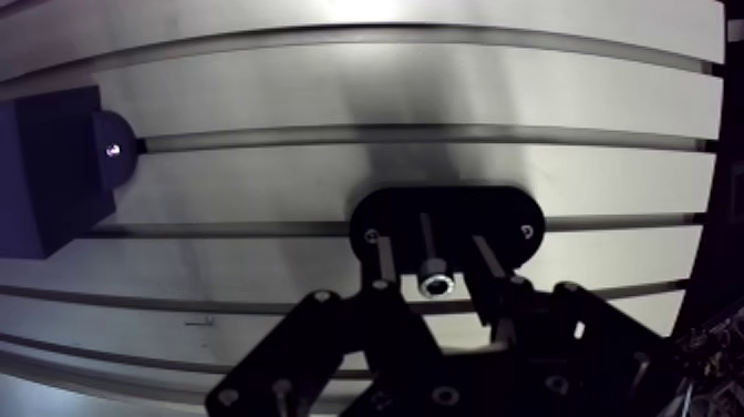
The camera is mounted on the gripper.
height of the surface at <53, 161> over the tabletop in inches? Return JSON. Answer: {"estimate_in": 1.9}
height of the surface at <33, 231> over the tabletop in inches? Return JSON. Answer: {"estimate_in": 2.8}
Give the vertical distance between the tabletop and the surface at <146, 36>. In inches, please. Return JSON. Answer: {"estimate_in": 0.0}
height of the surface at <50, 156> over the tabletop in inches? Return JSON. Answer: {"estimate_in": 2.0}
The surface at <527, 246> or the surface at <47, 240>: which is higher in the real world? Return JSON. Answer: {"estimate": "surface at <47, 240>"}
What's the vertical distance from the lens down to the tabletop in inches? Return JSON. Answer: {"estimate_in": 8.2}
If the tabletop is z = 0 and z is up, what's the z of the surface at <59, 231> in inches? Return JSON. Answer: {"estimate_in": 2.2}
